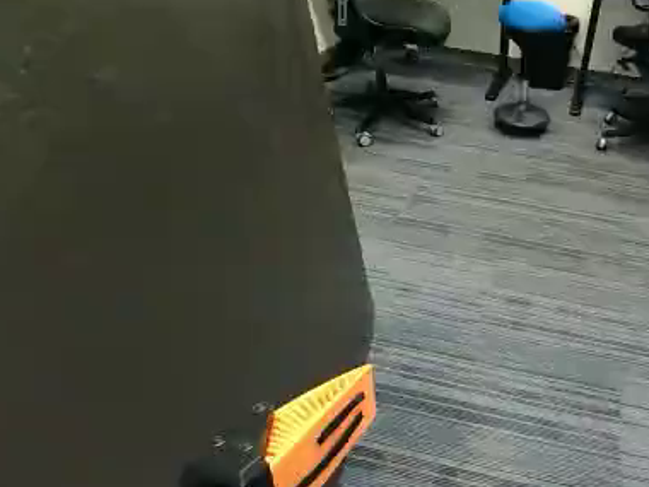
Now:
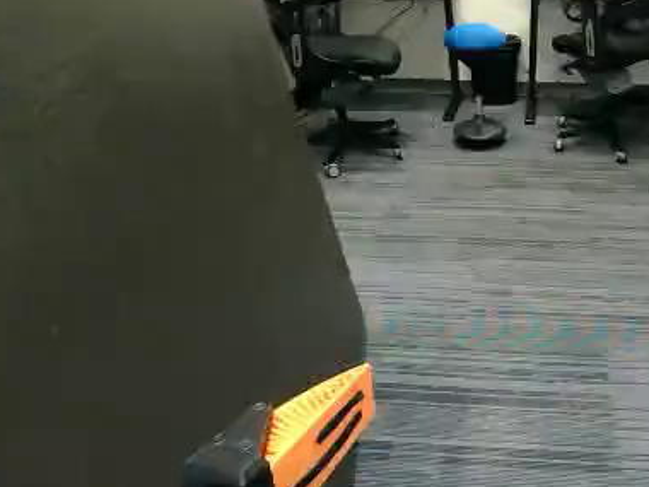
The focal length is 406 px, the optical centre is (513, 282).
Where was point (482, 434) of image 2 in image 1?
[479, 458]
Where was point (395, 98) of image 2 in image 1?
[439, 67]
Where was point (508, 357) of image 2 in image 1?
[517, 376]
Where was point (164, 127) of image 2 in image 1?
[152, 134]
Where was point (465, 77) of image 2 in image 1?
[514, 55]
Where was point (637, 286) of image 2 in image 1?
out of view
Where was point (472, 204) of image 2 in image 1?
[502, 197]
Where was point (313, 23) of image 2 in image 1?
out of view
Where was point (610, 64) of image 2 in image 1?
out of view
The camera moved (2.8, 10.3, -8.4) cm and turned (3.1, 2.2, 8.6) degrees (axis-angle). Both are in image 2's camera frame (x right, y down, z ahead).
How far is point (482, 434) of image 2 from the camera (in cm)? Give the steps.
In image 1: (479, 458)
Lens distortion: small
With the camera's turn undone = (479, 458) rotated by (-3.1, -2.2, -8.6) degrees = (491, 490)
Shift in y = 490 - 434 = 56 px
Pixels from centre = 490 - 282 = 208 px
Depth = (focal length * move down - pixels from centre * move ahead) / shift = (406 * 10.3 - 208 * (-8.4)) / 56 = (4181.8 - (-1747.2)) / 56 = 5929 / 56 = 105.9 cm
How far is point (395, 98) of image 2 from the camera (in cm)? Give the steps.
In image 1: (439, 67)
Lens distortion: small
With the camera's turn undone = (439, 67) rotated by (-3.1, -2.2, -8.6) degrees = (396, 107)
Shift in y = 107 - 98 = 9 px, too small to triangulate
Estimated depth ≈ 300.5 cm
